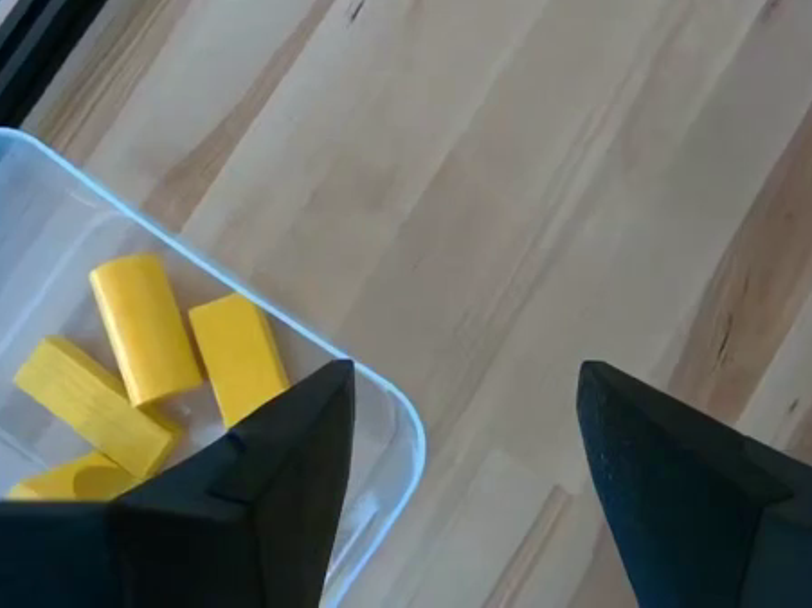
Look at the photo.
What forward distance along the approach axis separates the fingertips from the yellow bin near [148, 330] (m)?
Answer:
around 0.127 m
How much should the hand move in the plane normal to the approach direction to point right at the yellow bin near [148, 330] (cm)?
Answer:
left: 12.6 cm / down: 4.4 cm
